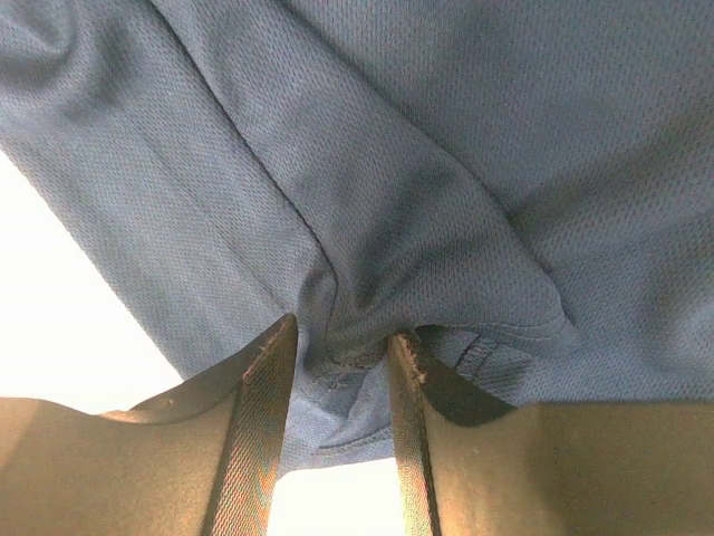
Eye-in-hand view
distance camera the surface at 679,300 117mm, roughly.
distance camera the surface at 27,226 164mm, roughly.
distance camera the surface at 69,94 129mm, roughly.
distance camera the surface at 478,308 124mm, roughly.
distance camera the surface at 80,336 188mm, roughly.
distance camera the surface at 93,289 173mm, roughly.
